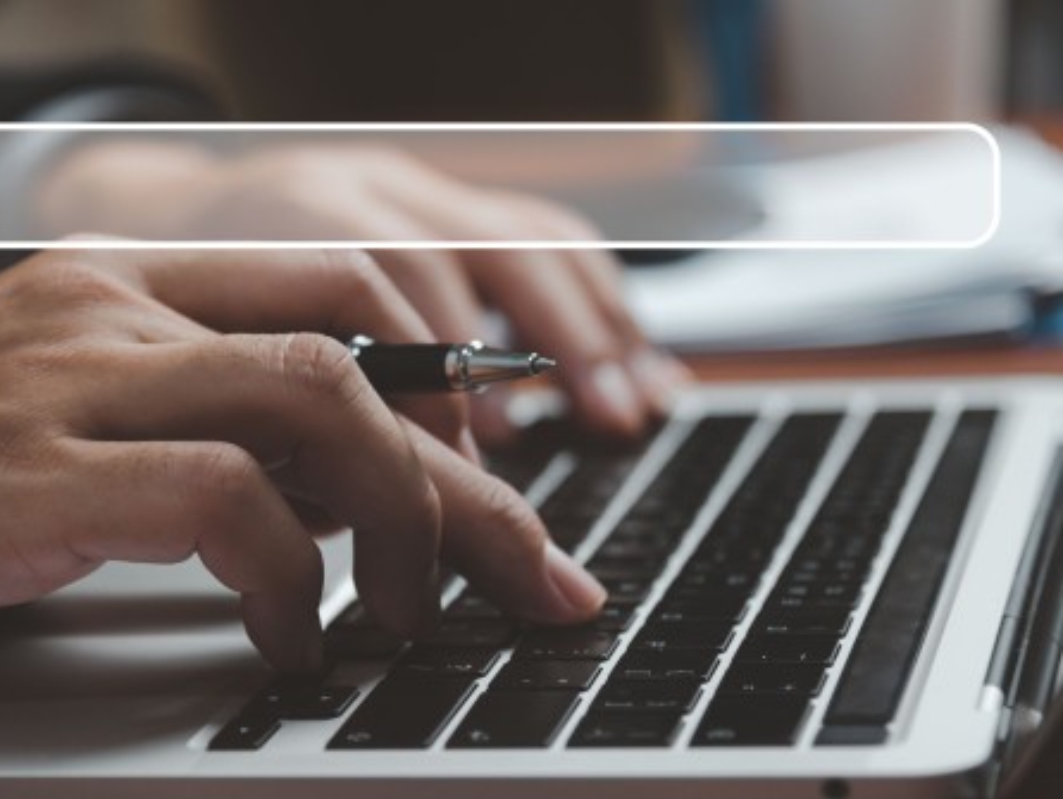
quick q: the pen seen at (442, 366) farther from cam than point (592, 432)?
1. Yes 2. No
2
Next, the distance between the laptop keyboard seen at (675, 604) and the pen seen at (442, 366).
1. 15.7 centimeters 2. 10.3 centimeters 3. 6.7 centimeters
3
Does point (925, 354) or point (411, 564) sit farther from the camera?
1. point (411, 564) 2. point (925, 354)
2
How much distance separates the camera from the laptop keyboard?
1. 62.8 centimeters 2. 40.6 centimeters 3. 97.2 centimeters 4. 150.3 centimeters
1
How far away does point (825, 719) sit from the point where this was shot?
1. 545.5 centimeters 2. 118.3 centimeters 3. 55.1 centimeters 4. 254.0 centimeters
3
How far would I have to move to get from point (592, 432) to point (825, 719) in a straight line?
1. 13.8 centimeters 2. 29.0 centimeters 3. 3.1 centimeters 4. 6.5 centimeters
2
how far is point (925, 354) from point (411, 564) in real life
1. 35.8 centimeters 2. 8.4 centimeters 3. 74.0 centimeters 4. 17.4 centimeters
1
